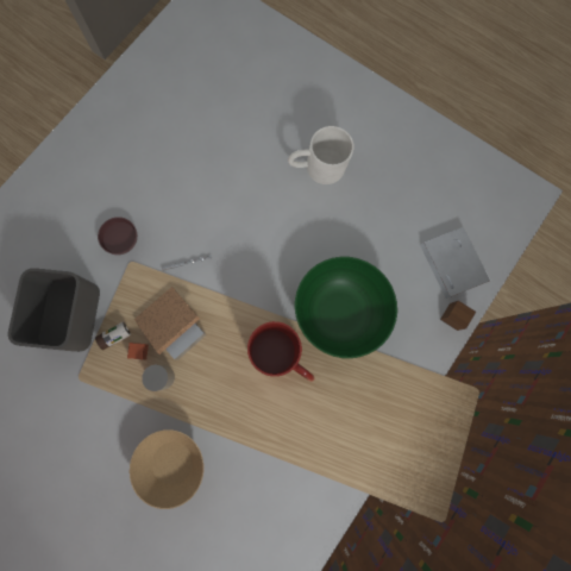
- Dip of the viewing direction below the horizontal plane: 78°
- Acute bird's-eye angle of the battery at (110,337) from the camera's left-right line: 30°
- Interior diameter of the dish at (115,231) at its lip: 6.4 centimeters
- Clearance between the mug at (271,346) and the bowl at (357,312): 1.3 centimeters
